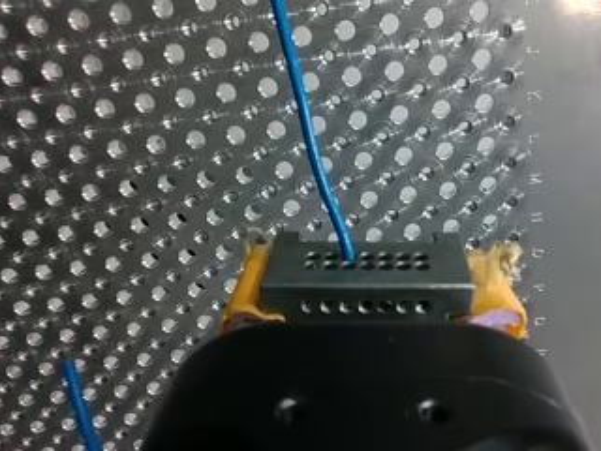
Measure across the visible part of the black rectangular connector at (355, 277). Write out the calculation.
True size ≈ 4.3 cm
Edges: (263, 277), (470, 277)
Size in pixels = 470 − 263 = 207 px
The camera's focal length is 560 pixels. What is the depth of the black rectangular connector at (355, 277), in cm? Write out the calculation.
Distance from the camera = focal length × true size ÷ size in pixels = 560 × 4.3 ÷ 207 = 11.6 cm
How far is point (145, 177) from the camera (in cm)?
28.4
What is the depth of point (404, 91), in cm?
26.4
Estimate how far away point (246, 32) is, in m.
0.26
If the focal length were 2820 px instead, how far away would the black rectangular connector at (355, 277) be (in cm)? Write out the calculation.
Distance from the camera = focal length × true size ÷ size in pixels = 2820 × 4.3 ÷ 207 = 58.6 cm
